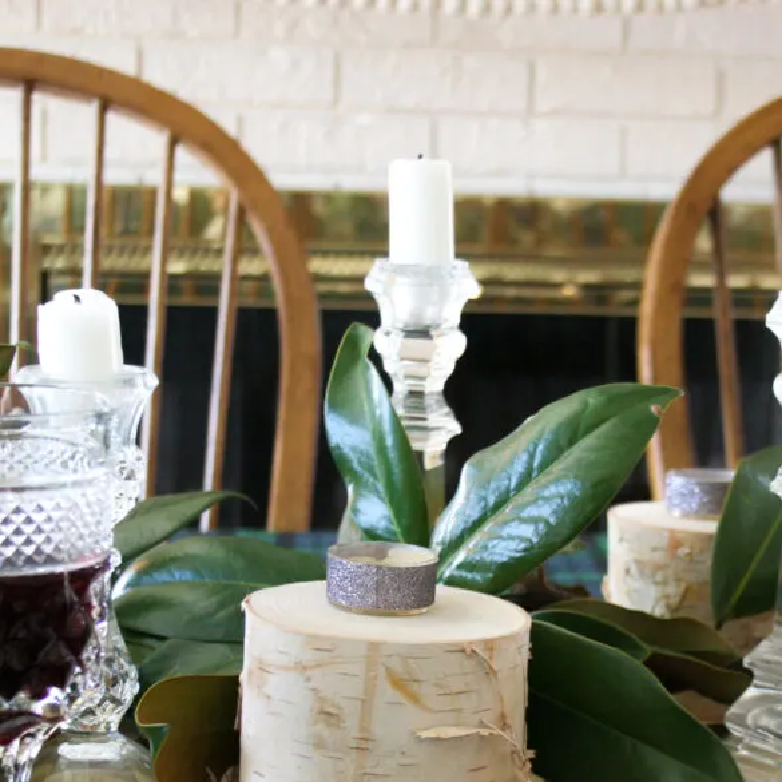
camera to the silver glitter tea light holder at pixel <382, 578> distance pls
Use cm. About 84.4 cm.
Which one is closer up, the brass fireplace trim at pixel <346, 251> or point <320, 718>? Point <320, 718>.
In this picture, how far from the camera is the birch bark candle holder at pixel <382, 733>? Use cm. About 82.3 cm.
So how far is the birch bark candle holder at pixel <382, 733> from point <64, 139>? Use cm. About 193.5 cm.
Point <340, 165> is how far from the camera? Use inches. About 106.8 in.
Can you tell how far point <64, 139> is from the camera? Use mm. About 2641 mm.
